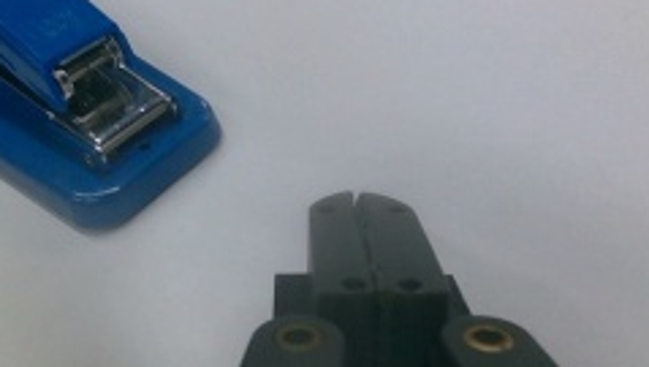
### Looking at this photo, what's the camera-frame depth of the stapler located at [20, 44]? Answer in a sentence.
The depth is 13.9 centimetres.

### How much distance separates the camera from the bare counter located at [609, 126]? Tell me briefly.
Roughly 17.6 centimetres.

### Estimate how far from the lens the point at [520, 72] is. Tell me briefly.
Looks like 19.2 centimetres.

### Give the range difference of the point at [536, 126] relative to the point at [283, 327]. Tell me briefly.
10.5 centimetres more distance.

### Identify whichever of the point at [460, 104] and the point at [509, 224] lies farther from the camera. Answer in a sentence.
That would be the point at [460, 104].

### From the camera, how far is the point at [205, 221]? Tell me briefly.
15.1 centimetres or so.

